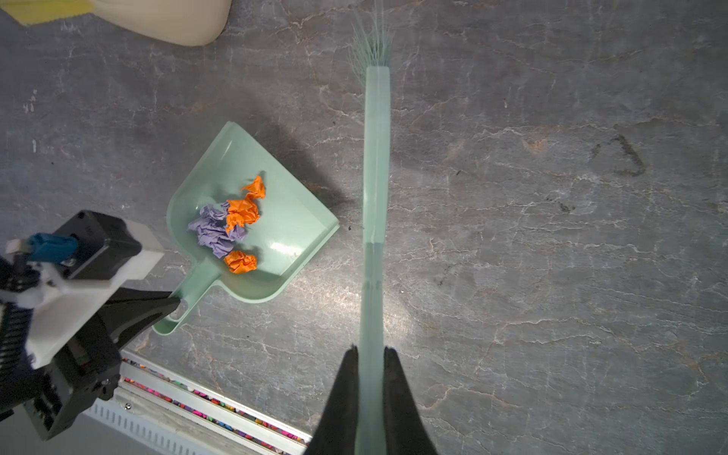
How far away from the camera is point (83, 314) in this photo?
16.6 cm

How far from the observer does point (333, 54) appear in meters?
0.276

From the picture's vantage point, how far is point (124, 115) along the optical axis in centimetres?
32.9

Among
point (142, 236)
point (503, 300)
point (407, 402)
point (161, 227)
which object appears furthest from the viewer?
point (161, 227)

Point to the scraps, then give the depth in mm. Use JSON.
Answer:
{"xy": [232, 224], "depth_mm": 269}

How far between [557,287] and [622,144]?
0.143 meters

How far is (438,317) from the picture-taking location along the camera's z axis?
0.291m

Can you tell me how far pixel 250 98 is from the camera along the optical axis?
298 millimetres

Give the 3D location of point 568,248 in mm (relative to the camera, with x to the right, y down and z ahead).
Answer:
(204, 28, 261)

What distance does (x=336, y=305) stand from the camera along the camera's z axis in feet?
1.018

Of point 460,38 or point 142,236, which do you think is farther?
point 460,38

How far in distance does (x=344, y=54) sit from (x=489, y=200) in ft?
0.696

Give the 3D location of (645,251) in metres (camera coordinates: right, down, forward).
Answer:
(0.271, 0.030, 0.250)

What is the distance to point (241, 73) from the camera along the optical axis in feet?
0.971

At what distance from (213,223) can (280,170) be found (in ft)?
0.296

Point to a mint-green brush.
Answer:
[376, 177]

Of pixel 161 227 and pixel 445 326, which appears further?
pixel 161 227

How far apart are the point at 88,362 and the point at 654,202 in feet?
1.581

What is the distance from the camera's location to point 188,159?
32.1 cm
